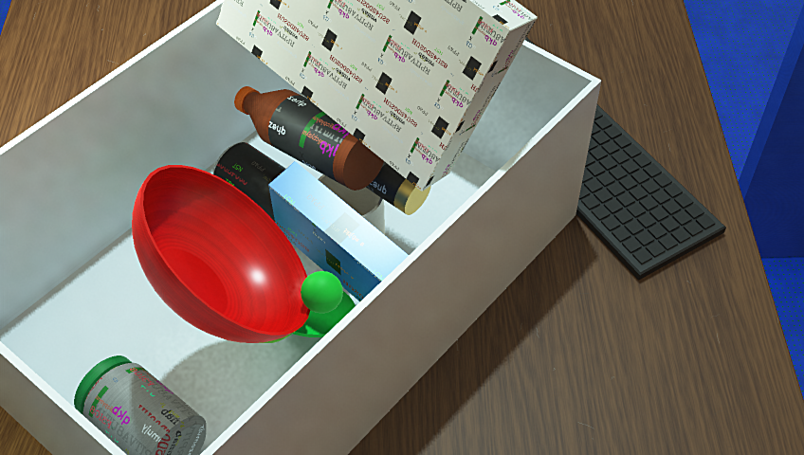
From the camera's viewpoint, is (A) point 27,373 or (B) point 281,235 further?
(B) point 281,235

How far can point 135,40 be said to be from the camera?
1.454 meters

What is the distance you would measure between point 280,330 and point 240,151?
0.322 metres

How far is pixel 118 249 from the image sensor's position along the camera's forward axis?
1221mm

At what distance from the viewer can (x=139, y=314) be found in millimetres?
1164

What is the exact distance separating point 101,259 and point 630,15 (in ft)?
2.614

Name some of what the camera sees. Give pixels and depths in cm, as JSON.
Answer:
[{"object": "ball", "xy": [321, 292], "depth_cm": 96.9}, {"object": "jar", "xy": [138, 410], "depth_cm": 100.2}]

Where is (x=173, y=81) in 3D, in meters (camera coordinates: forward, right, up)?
(1.167, -0.255, 0.162)

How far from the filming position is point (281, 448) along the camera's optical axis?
920mm

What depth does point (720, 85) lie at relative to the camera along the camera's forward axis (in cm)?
265.4

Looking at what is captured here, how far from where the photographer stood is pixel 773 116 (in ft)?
6.481

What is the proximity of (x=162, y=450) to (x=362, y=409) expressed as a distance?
194 mm

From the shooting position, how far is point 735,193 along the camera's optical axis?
4.168ft

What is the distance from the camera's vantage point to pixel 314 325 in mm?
1113

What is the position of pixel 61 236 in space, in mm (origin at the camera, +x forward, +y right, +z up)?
(1152, -376, -10)

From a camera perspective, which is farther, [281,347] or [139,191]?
[281,347]

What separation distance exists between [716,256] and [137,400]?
2.181 ft

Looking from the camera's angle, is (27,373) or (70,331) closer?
(27,373)
